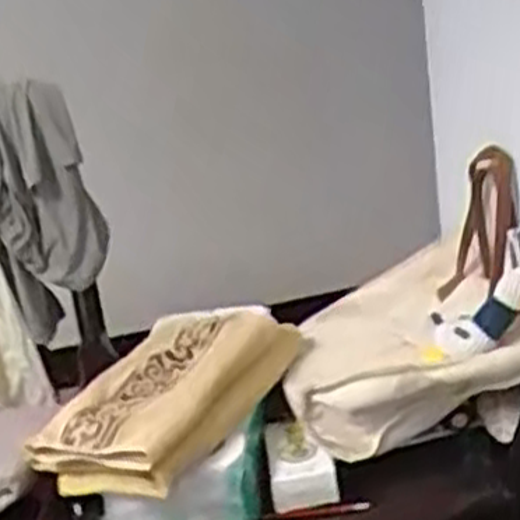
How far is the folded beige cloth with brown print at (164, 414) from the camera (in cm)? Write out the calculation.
Opposite edges: (66, 497), (262, 308)
Real span ≈ 34.4 cm
Span in the image = sqrt((262 - 66)^2 + (497 - 308)^2) = 272 px
Focal length ≈ 990 px
Distance = focal length * real span / span in the image = 990 * 34.4 / 272 = 125.2 cm
